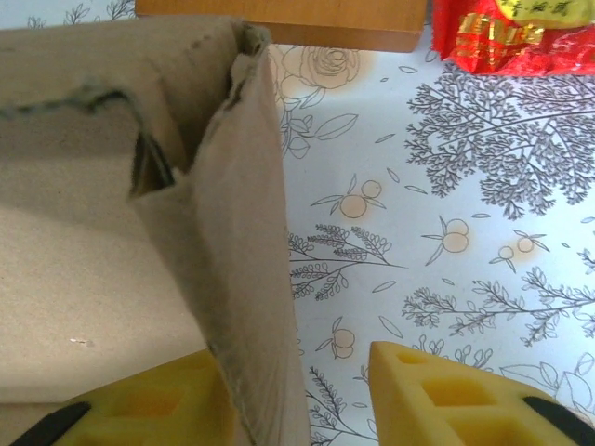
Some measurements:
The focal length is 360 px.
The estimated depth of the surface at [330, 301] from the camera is 6.5 inches.
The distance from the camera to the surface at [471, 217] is 6.3 inches.
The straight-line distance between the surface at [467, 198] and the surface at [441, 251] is 1.0 inches.
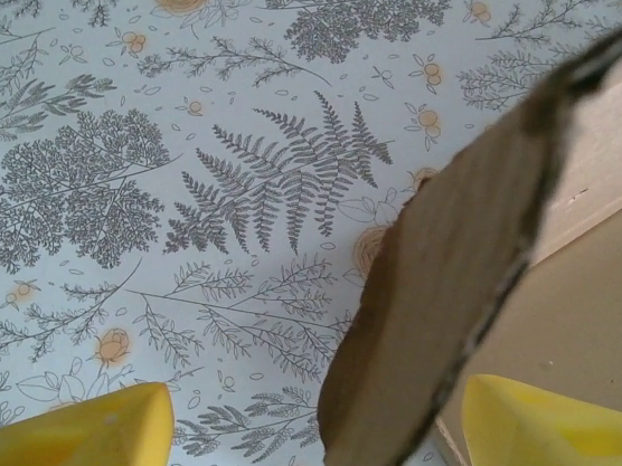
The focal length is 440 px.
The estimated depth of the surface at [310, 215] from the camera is 11.0 inches.
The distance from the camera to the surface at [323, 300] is 10.5 inches.
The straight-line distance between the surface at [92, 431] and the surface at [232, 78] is 10.5 inches.
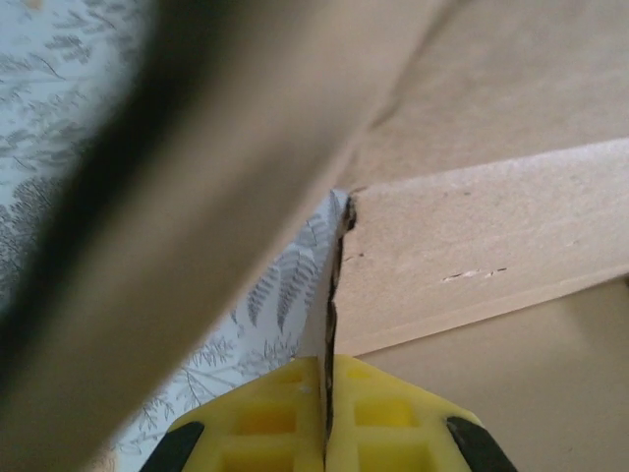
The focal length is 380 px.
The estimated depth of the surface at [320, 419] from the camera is 2.5 inches.
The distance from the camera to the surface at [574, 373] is 10.3 inches.
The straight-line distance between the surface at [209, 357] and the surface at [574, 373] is 9.7 inches.
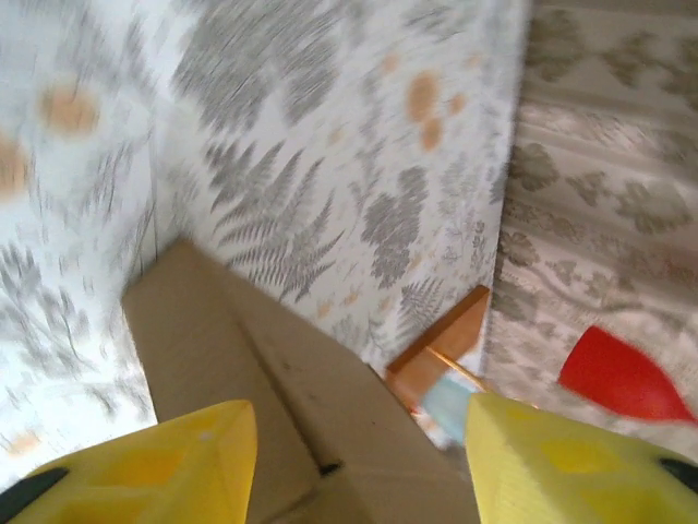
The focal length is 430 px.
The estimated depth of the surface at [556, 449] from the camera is 2.8 inches.
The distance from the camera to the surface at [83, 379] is 9.6 inches.
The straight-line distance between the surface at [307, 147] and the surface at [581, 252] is 16.4 inches.
